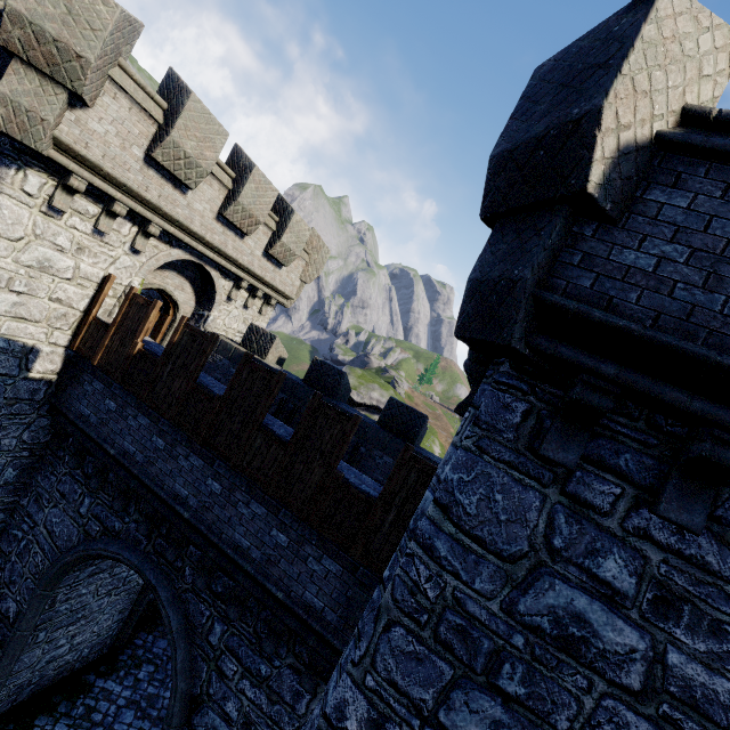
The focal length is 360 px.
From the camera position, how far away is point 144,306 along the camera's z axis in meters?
9.06

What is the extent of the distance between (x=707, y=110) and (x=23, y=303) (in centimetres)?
1217

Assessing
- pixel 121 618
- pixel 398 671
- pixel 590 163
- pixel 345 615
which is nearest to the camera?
pixel 590 163

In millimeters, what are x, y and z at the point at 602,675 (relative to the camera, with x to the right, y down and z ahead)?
(2060, 2693, 3162)

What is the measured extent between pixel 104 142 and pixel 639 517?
37.3ft

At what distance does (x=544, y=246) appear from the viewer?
3.31 metres

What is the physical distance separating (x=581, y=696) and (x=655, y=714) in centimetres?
54

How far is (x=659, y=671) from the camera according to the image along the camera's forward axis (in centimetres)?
305

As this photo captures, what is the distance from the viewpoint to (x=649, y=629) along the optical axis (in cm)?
312

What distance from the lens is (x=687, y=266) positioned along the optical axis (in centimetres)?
305

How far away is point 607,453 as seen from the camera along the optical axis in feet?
11.2

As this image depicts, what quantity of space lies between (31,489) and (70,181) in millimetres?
8349

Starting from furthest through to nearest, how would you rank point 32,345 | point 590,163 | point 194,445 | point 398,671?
point 32,345 > point 194,445 > point 398,671 > point 590,163

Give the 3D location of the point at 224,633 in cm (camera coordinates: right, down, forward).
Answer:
(-300, 572, 777)

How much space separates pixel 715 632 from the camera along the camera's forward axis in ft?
9.80

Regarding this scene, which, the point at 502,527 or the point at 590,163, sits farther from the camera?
the point at 502,527

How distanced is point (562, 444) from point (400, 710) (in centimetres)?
305

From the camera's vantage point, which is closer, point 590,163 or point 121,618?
point 590,163

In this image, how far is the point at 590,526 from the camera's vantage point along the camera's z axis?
3367mm

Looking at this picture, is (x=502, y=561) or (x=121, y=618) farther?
(x=121, y=618)

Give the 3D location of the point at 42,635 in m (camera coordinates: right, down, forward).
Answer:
(-8.92, 7.50, 10.11)

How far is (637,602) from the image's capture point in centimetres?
317

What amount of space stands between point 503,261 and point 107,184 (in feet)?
31.0
